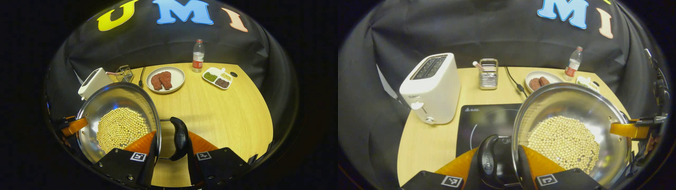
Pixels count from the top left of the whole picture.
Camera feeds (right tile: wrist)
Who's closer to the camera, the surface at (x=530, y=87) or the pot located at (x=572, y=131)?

The nearer one is the pot located at (x=572, y=131).

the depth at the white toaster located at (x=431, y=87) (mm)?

The white toaster located at (x=431, y=87) sits about 189 millimeters away.

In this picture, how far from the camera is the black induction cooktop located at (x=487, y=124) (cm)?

Its depth is about 27.4 centimeters.

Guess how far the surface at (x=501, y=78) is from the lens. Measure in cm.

Estimated at 46.8 centimeters.

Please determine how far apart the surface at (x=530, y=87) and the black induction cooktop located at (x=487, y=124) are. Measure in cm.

22.1 centimeters or so.

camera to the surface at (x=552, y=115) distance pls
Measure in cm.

Its depth is about 24.1 centimeters.

